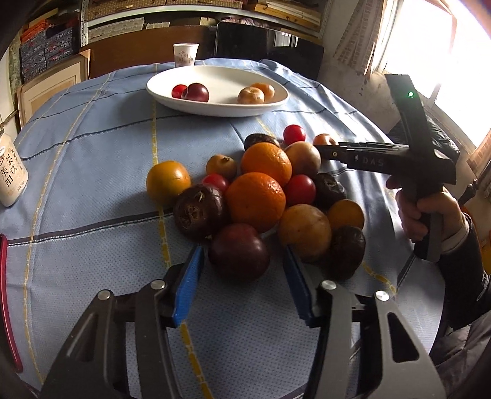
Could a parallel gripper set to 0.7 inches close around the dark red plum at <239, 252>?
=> no
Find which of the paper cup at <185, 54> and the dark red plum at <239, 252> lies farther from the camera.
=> the paper cup
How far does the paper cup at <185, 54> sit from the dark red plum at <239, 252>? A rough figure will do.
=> 21 inches
